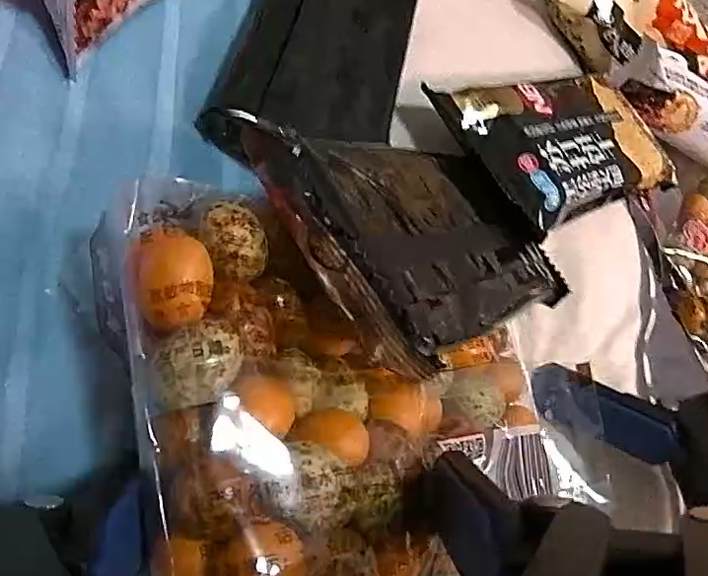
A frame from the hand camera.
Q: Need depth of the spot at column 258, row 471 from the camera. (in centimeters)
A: 12.6 centimeters.
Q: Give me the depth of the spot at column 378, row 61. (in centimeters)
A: 22.7 centimeters.
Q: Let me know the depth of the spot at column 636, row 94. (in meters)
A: 0.304 meters.
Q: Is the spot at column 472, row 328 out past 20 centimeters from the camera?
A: No.
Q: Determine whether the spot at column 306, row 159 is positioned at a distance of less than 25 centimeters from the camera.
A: Yes.
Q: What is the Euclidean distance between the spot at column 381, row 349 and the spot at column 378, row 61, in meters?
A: 0.112 meters.
